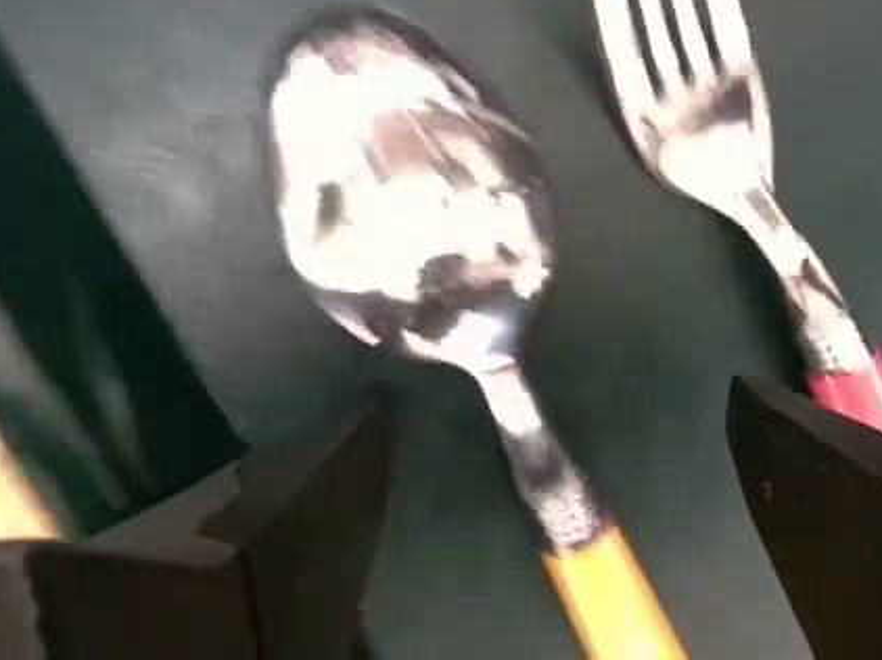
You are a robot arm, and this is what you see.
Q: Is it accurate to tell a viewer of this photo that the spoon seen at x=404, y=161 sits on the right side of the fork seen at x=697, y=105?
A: no
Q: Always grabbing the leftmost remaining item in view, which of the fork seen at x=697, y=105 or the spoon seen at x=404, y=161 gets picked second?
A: the fork
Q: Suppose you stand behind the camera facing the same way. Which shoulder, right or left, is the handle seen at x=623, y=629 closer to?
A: right
